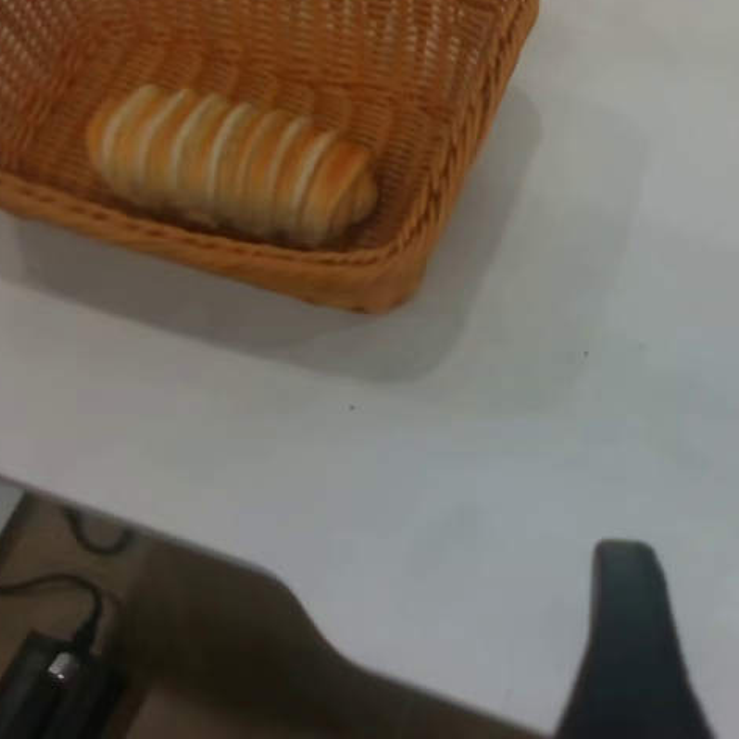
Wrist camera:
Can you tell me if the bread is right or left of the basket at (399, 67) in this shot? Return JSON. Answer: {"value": "left"}
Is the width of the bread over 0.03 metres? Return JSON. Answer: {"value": true}
